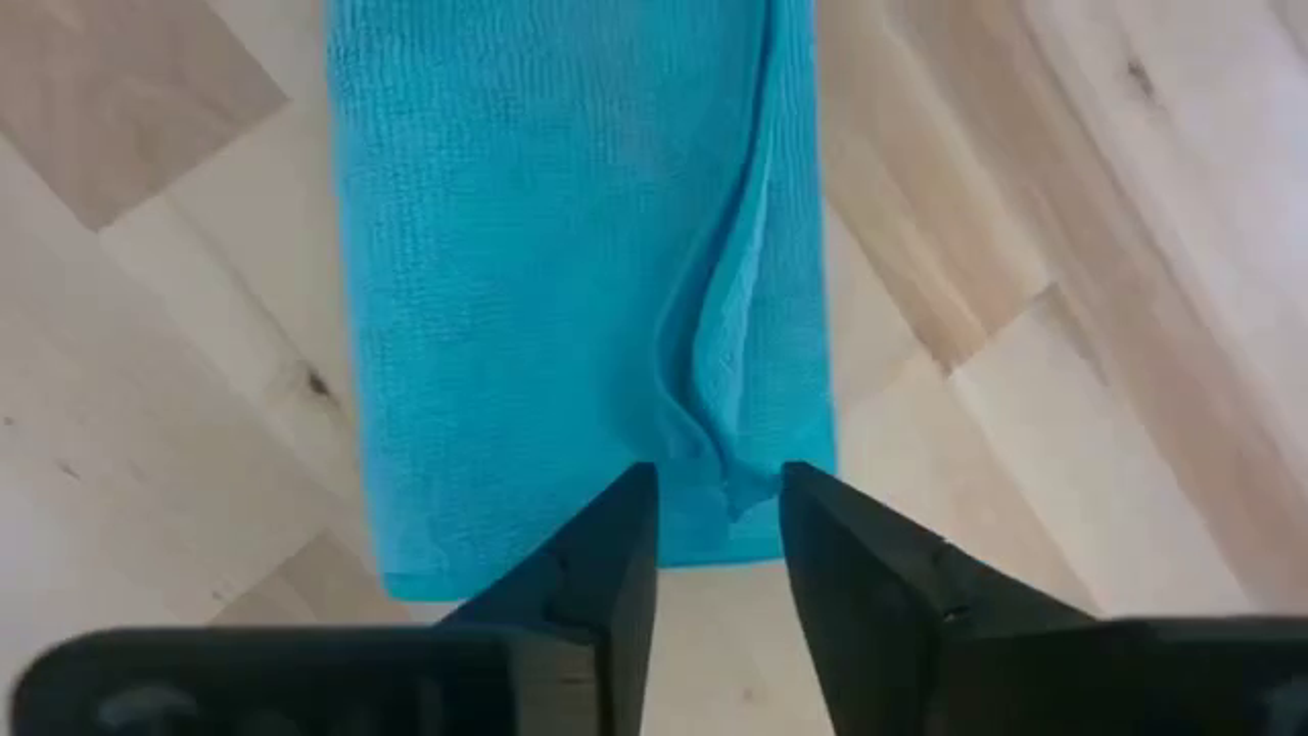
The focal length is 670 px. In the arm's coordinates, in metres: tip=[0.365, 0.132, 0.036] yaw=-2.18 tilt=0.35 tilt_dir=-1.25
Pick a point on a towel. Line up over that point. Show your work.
Towel: pixel (579, 156)
Where the gripper would land: (664, 439)
Gap right in the image ≈ -0.018 m
Gap up in the image ≈ 0.062 m
Image right, in the arm's axes = (cos(yaw), sin(yaw)) = (cos(-2.18), sin(-2.18)) = (-0.572, -0.820)
Image up, in the arm's axes = (-sin(yaw), cos(yaw)) = (0.820, -0.572)
Move = gap right × image right + gap up × image up = -0.018 × (-0.572, -0.820) + 0.062 × (0.820, -0.572) = (0.061, -0.021) m
New position = tip + move = (0.365, 0.132) + (0.061, -0.021) = (0.426, 0.111) m
Distance to move = √(0.061² + (-0.021)²) = 0.065 m
Lined up before the move (within 0.02 m)? 0.065 ≥ 0.02, so no
